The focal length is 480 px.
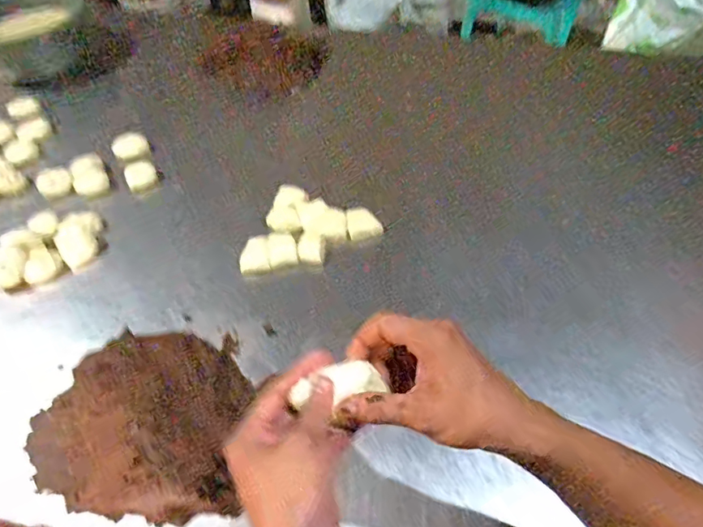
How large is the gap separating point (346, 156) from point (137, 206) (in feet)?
1.261

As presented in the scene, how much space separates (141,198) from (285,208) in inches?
10.63

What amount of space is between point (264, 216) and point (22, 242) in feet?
1.241

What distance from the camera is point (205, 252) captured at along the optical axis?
796mm

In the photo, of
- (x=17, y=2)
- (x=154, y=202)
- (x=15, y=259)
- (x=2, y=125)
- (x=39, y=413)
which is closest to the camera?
(x=39, y=413)

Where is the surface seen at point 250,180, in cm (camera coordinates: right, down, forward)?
(-18.4, -15.2, 87.4)

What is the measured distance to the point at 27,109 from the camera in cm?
102.2

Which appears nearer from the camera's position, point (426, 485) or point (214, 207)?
point (426, 485)

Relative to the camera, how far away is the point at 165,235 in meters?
0.829

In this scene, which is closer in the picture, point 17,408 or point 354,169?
point 17,408

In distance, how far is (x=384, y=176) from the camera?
791 millimetres

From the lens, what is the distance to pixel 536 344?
0.652m

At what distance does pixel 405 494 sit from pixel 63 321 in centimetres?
54.3

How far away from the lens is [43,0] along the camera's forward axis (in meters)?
1.111

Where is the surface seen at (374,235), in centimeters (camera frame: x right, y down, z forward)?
(3.8, -4.7, 79.3)

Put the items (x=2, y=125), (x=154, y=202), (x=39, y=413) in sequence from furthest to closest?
(x=2, y=125), (x=154, y=202), (x=39, y=413)

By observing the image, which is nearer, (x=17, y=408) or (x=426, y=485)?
(x=426, y=485)

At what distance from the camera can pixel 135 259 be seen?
79.6 cm

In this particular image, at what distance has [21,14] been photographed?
110.0 centimetres

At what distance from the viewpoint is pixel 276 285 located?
743mm

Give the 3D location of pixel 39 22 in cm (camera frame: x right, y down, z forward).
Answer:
(-72.2, -55.9, 111.5)

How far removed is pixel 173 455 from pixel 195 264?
0.331 metres

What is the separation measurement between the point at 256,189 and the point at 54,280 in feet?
1.156
